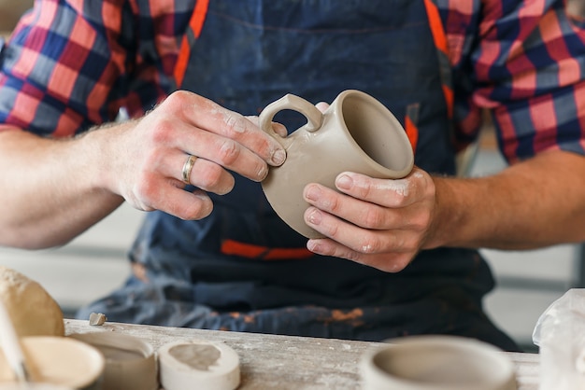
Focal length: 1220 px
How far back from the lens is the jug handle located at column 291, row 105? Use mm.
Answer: I'd say 848 mm.
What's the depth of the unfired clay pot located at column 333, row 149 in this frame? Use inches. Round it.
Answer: It's about 34 in away.
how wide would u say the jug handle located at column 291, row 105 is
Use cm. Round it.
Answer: Around 4 cm across.
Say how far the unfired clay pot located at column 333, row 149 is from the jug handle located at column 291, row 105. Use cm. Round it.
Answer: They're about 5 cm apart.
